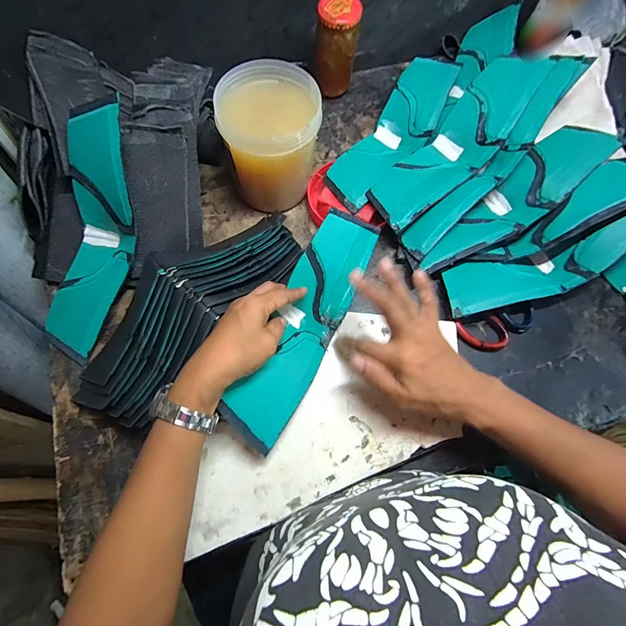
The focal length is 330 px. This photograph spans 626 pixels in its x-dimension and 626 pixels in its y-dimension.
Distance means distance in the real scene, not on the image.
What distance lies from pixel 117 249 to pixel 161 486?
0.304m

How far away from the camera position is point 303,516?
298 millimetres

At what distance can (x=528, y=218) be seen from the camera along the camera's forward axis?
0.454 metres

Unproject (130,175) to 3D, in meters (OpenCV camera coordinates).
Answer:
(-0.225, -0.166, 0.393)

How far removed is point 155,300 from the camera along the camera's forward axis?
338 mm

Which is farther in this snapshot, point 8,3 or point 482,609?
point 8,3

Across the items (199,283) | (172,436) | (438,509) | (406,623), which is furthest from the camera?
(199,283)

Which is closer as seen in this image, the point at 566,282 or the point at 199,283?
the point at 199,283

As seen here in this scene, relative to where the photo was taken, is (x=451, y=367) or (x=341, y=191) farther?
(x=341, y=191)

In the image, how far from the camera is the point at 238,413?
30.8 centimetres

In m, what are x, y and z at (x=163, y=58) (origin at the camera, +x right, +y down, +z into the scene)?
(-0.215, -0.359, 0.464)

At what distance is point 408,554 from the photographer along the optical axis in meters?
0.203

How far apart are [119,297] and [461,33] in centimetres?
71.8

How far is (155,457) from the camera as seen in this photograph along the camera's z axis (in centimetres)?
24.4

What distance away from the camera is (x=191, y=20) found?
479 millimetres

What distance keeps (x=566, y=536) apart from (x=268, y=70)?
505mm

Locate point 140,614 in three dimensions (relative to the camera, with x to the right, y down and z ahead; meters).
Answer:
(-0.118, 0.205, 0.209)

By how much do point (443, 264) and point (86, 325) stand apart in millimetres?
448

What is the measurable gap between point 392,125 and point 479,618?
56.6 cm

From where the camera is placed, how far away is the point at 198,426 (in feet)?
0.859

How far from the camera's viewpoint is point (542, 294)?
0.423 metres

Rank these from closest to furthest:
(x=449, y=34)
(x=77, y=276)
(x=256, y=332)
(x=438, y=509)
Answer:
(x=438, y=509), (x=256, y=332), (x=77, y=276), (x=449, y=34)

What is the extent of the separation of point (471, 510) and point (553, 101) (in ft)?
1.667
